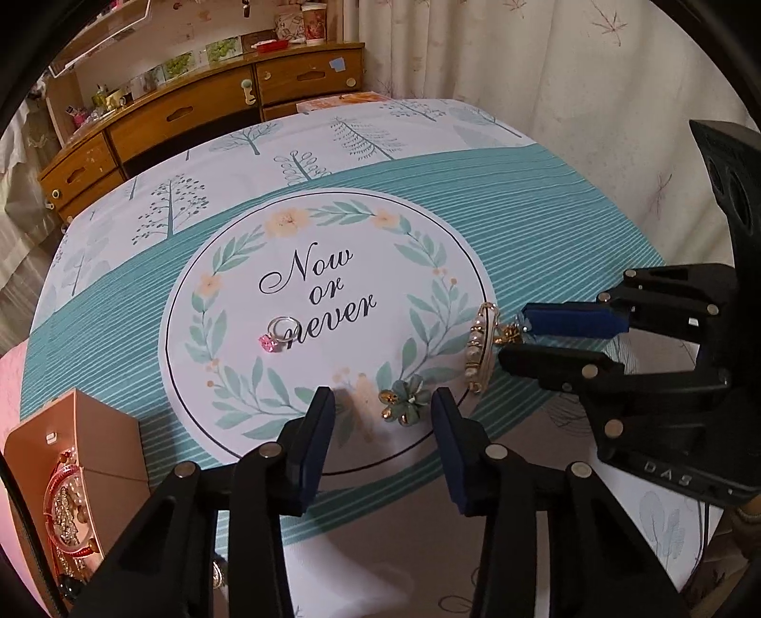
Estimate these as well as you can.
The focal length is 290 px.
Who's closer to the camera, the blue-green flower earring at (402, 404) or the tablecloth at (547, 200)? the blue-green flower earring
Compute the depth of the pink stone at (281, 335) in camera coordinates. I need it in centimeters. 14.5 centimeters
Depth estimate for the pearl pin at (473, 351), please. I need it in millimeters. 141 millimeters
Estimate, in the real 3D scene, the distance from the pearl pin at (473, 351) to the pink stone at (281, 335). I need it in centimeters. 9.8 centimeters
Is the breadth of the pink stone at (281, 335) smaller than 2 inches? yes
